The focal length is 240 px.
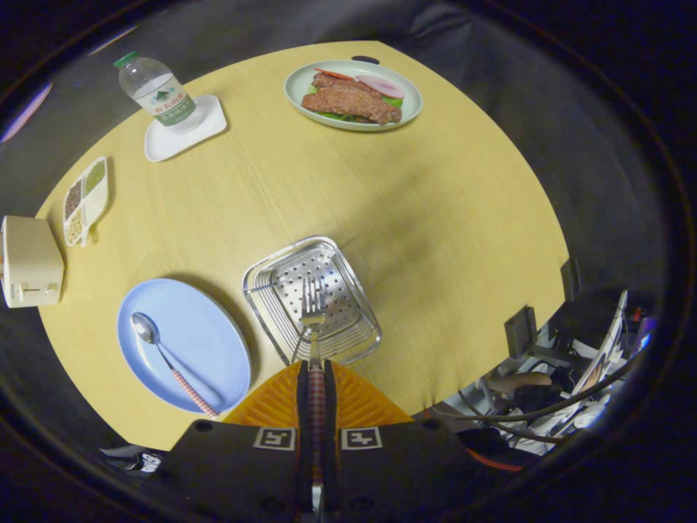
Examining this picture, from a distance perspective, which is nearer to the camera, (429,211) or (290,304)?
(290,304)

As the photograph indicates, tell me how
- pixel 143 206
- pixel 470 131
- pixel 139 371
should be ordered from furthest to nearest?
pixel 470 131, pixel 143 206, pixel 139 371

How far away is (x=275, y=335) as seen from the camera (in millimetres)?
255

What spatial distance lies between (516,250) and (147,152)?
61.8 centimetres

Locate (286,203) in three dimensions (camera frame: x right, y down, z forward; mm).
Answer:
(-74, -81, 274)

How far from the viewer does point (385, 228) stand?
0.932 ft

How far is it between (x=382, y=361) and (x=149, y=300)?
1.033ft

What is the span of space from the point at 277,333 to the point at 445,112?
0.490m

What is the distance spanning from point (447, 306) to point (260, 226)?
260 mm

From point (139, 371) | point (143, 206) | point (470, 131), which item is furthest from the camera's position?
point (470, 131)

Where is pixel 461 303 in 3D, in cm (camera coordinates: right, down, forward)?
(15.1, 6.1, 28.7)

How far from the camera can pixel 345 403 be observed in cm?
8.9

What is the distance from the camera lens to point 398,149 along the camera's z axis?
0.984 ft

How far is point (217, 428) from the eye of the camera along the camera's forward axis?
0.054 meters

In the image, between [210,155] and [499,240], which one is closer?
[210,155]

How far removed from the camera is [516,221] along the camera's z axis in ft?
1.033

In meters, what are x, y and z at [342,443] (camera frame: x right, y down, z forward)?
(0.001, 0.068, 0.056)

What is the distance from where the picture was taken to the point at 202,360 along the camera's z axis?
0.235 meters

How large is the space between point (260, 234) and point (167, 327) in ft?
0.621

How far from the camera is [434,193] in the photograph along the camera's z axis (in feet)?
0.979

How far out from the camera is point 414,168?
0.982 feet

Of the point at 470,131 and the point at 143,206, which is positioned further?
the point at 470,131

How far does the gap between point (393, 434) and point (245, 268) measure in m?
0.251
